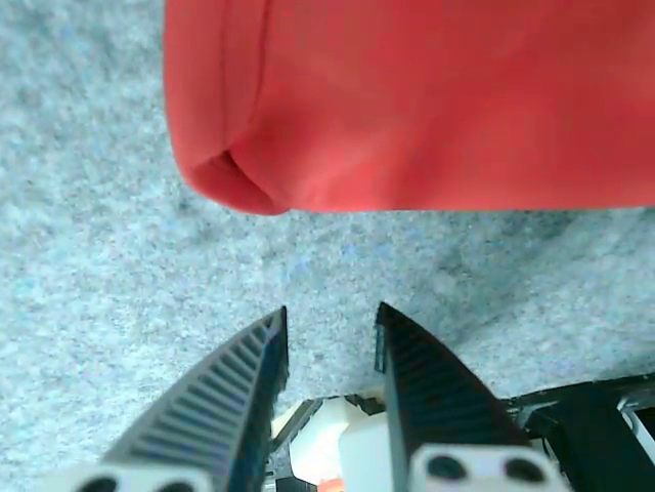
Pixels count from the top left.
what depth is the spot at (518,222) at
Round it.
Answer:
Around 0.17 metres
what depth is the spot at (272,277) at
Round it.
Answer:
Around 0.16 metres
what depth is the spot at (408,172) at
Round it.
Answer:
Around 0.14 metres
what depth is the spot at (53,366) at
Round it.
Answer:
Around 0.18 metres
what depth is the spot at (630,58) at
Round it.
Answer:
Around 0.12 metres
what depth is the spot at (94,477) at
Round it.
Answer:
Around 0.07 metres
